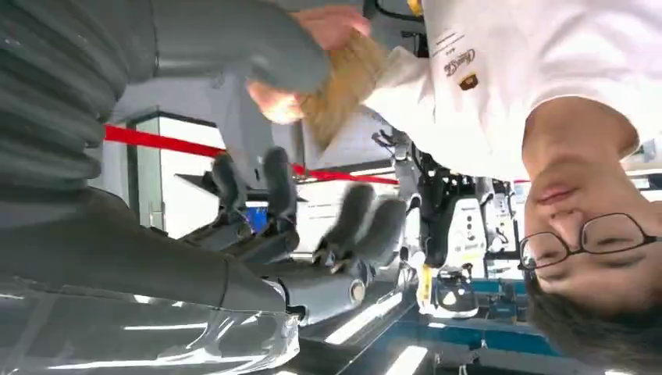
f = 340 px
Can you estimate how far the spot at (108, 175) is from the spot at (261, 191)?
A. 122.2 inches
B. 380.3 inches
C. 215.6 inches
A
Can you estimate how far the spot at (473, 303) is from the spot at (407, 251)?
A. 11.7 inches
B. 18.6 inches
B
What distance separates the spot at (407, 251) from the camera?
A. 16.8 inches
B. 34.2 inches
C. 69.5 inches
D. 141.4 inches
C
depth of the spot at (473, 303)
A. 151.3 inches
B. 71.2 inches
B
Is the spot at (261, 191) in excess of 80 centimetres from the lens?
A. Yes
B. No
A
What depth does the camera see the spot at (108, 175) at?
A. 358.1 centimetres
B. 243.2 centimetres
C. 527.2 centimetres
A
